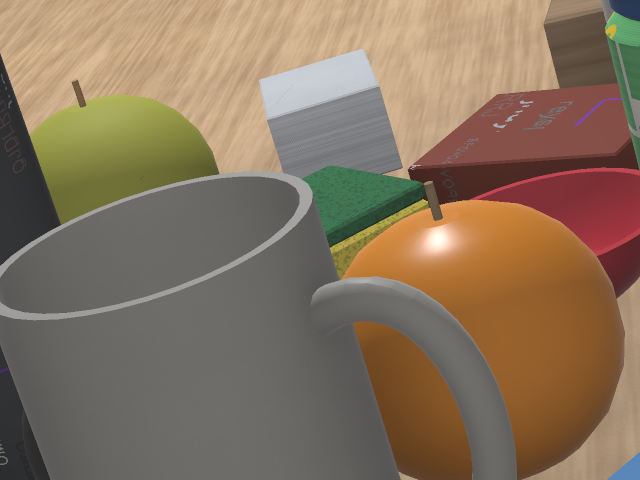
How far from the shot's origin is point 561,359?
1.616 ft

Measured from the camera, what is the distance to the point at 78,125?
2.351ft

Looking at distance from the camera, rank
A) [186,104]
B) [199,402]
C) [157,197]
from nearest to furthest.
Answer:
[199,402] < [157,197] < [186,104]

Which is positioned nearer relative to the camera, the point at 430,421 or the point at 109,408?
the point at 109,408

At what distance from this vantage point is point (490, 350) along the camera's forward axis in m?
0.488

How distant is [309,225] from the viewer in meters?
0.436

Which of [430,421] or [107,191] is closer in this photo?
[430,421]

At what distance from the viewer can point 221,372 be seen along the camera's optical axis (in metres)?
0.420

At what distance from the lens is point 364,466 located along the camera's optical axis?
447mm

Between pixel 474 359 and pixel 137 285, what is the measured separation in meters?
0.103

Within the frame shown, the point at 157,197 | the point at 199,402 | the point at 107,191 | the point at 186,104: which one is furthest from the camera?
the point at 186,104

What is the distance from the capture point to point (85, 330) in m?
0.416

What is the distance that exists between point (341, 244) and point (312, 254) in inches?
9.44

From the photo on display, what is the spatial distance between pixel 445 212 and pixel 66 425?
0.132 meters

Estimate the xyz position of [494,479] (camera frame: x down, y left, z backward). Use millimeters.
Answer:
(52, -38, -431)

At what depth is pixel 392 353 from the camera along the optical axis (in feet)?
1.624

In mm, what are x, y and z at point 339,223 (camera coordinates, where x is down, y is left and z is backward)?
(-6, -7, -674)

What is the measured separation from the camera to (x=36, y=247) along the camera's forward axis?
47.1 cm

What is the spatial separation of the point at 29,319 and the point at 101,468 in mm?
37

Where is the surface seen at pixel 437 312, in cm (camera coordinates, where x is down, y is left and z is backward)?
(1.5, -2.5, -42.2)

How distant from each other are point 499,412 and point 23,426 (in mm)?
165

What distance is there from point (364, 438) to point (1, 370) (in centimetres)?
17.8

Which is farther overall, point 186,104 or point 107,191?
point 186,104
